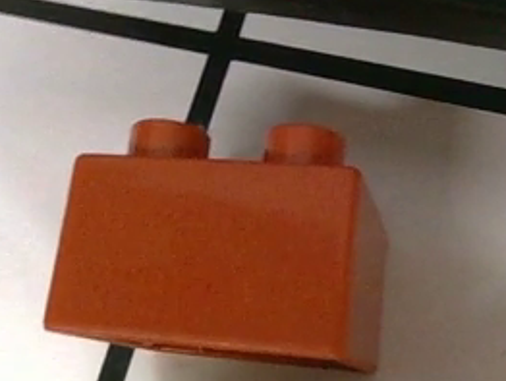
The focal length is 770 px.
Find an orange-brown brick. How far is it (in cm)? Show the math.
Location: (192, 254)
Edge pixels: (209, 352), (229, 162)
Apparent size = √((229 - 209)² + (352 - 162)²) = 191 px
True size ≈ 1.9 cm
Depth = focal length · true size / apparent size = 770 · 1.9 / 191 = 7.7 cm
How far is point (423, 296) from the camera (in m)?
0.10
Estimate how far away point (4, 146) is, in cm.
12.1
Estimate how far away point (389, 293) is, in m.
0.10
